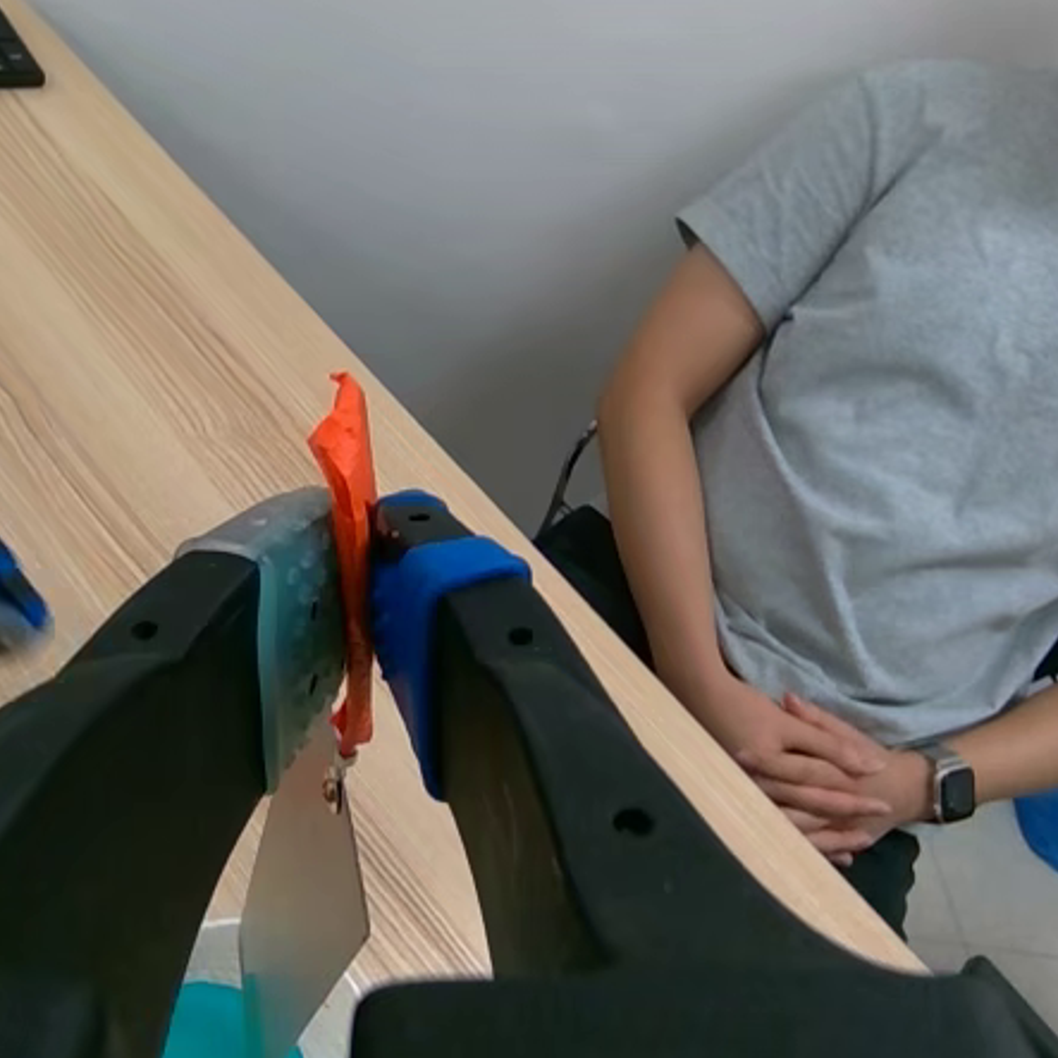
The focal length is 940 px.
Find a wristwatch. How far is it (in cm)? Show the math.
Location: (954, 798)
Opposite edges: (940, 744), (960, 820)
Size in pixels = sqrt((960 - 940)**2 + (820 - 744)**2) = 79 px
Actual size ~ 5.9 cm
Distance from the camera = focal length * actual size / size in pixels = 940 * 5.9 / 79 = 70.2 cm
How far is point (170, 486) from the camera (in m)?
0.511
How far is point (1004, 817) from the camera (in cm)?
172.1
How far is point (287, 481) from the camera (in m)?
0.543
